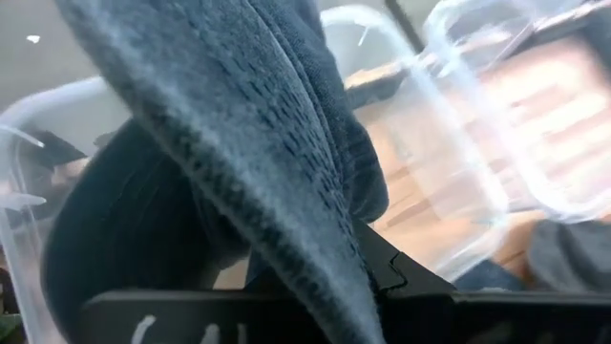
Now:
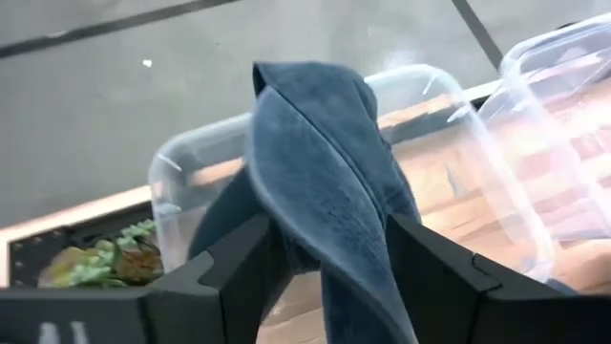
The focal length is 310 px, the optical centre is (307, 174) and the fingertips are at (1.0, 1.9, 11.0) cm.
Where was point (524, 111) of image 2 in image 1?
[453, 80]
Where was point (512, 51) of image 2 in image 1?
[435, 10]
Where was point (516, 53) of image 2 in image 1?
[441, 14]
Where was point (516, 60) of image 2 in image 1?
[442, 22]
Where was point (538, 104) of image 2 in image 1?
[470, 73]
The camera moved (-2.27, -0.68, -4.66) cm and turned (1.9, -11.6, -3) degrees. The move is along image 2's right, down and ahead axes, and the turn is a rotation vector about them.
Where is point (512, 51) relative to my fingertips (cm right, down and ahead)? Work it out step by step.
Same point in image 1: (435, 10)
Lens distortion: small
With the camera's turn undone = (435, 10) rotated by (-1.9, 11.6, 3) degrees = (523, 14)
Parallax in y = 14 - 51 = -37 px
Pixels from centre = 14 - 174 = -160 px
Depth = (focal length × move down - pixels from centre × move ahead) / parallax = (310 × (-0.68) - (-160) × (-4.66)) / (-37) = (-210.8 - 745.6) / (-37) = -956.4 / (-37) = 25.8 cm
Right of the camera ≈ 17.2 cm
Down from the camera ≈ -10.5 cm
Offset = (right, down, depth) - fingertips = (17.2, -10.5, 25.8) - (1.0, 1.9, 11.0) = (16.2, -12.4, 14.8) cm
Between the fingers? no
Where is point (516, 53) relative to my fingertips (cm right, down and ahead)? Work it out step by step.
Same point in image 1: (441, 14)
Lens distortion: small
With the camera's turn undone = (441, 14) rotated by (-1.9, 11.6, 3) degrees = (530, 18)
Parallax in y = 18 - 53 = -35 px
Pixels from centre = 18 - 174 = -156 px
Depth = (focal length × move down - pixels from centre × move ahead) / parallax = (310 × (-0.68) - (-156) × (-4.66)) / (-35) = (-210.8 - 726.96) / (-35) = -937.76 / (-35) = 26.8 cm
Right of the camera ≈ 18.4 cm
Down from the camera ≈ -10.6 cm
Offset = (right, down, depth) - fingertips = (18.4, -10.6, 26.8) - (1.0, 1.9, 11.0) = (17.4, -12.5, 15.8) cm
Between the fingers? no
